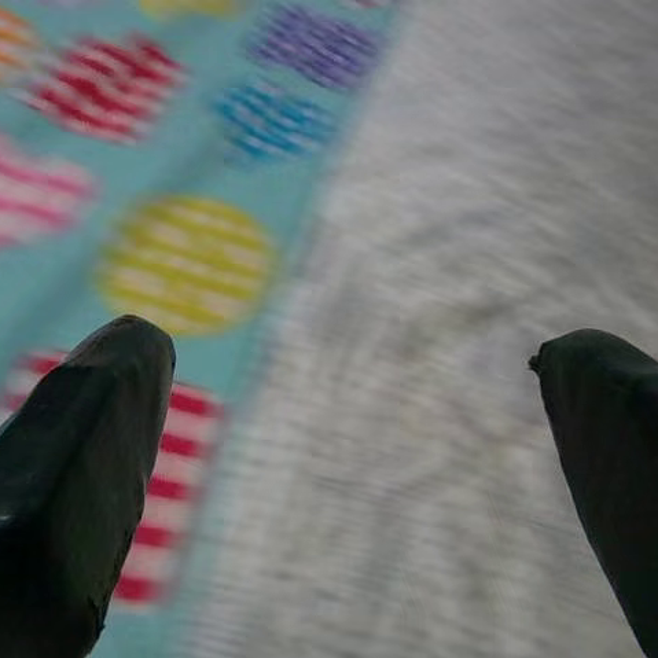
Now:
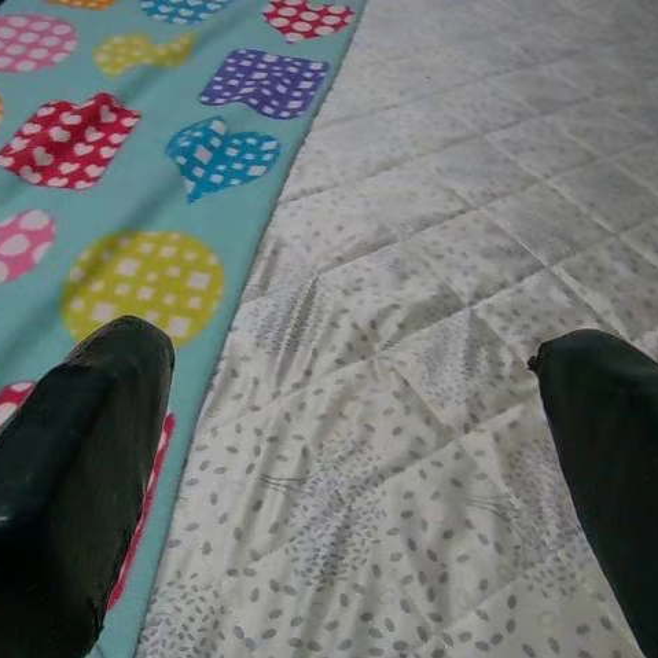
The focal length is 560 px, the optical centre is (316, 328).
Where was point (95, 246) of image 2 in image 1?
[136, 209]
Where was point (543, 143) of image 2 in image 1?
[593, 146]
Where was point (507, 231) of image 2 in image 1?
[555, 236]
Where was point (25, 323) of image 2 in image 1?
[62, 286]
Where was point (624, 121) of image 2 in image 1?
out of view
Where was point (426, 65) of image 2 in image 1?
[480, 47]
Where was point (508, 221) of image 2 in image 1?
[557, 226]
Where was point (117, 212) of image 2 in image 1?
[159, 173]
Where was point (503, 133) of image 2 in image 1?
[554, 131]
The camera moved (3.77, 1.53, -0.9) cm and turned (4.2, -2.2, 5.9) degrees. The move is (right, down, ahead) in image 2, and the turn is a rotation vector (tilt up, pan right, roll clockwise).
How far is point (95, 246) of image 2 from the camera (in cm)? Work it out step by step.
Match in image 1: (136, 209)
Lens distortion: small
Without the rotation = (136, 209) rotated by (-4.2, 2.2, -5.9) degrees = (152, 270)
Shift in x = 152 - 95 = 57 px
Pixels from centre = 152 - 316 = -164 px
Depth = (focal length * move right - pixels from centre * move ahead) / shift = (560 * 3.77 - (-164) * (-0.9)) / 57 = (2111.2 - 147.6) / 57 = 1963.6 / 57 = 34.4 cm
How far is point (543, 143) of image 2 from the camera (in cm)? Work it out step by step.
Match in image 1: (593, 146)
Lens distortion: small
Without the rotation = (593, 146) rotated by (-4.2, 2.2, -5.9) degrees = (595, 159)
Shift in x = 595 - 543 = 52 px
Pixels from centre = 595 - 316 = 279 px
Depth = (focal length * move right - pixels from centre * move ahead) / shift = (560 * 3.77 - 279 * (-0.9)) / 52 = (2111.2 - (-251.1)) / 52 = 2362.3 / 52 = 45.4 cm
